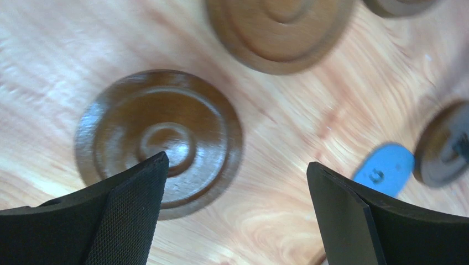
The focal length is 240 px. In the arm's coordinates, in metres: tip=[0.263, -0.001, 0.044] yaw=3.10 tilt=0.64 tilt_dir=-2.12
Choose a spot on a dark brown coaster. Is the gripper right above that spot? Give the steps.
Dark brown coaster: at (442, 149)
Where the gripper would land: (224, 147)
Error right in the image ~ 0.265 m
Error up in the image ~ -0.034 m
Image right, in the arm's axes = (cos(yaw), sin(yaw)) = (cos(3.10), sin(3.10)) = (-0.999, 0.042)
Image up, in the arm's axes = (-sin(yaw), cos(yaw)) = (-0.042, -0.999)
Move = error right * image right + error up * image up = 0.265 * (-0.999, 0.042) + (-0.034) * (-0.042, -0.999) = (-0.263, 0.045) m
Goal = tip + move = (0.263, -0.001) + (-0.263, 0.045) = (0.000, 0.044) m
Distance to move = sqrt((-0.263)**2 + 0.045**2) = 0.267 m
Lined up (within 0.02 m)? 0.267 >= 0.02, so no
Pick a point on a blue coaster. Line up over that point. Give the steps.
Blue coaster: at (383, 173)
Where the gripper would land: (224, 147)
Error right in the image ~ 0.183 m
Error up in the image ~ -0.054 m
Image right, in the arm's axes = (cos(yaw), sin(yaw)) = (cos(3.10), sin(3.10)) = (-0.999, 0.042)
Image up, in the arm's axes = (-sin(yaw), cos(yaw)) = (-0.042, -0.999)
Move = error right * image right + error up * image up = 0.183 * (-0.999, 0.042) + (-0.054) * (-0.042, -0.999) = (-0.181, 0.062) m
Goal = tip + move = (0.263, -0.001) + (-0.181, 0.062) = (0.082, 0.061) m
Distance to move = sqrt((-0.181)**2 + 0.062**2) = 0.191 m
Lined up to begin with (within 0.02 m)? 0.191 >= 0.02, so no
